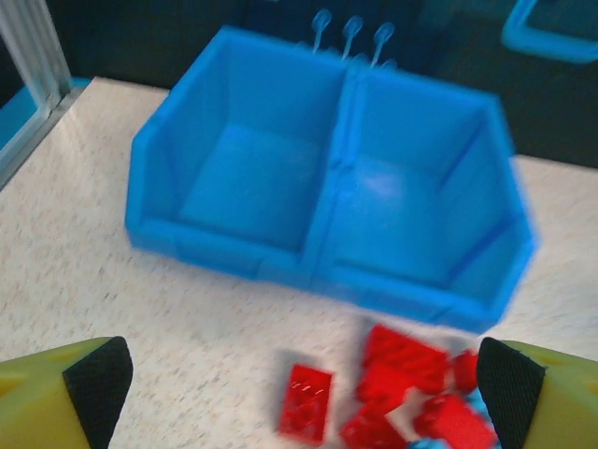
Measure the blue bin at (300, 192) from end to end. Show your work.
Real size ≈ 30.1 cm
Edges: (143, 128), (529, 225)
Size in pixels = √((529 - 143)² + (225 - 128)²) = 398 px
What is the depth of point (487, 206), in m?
0.330
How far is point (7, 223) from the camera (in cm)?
32.7
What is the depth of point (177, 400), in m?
0.262
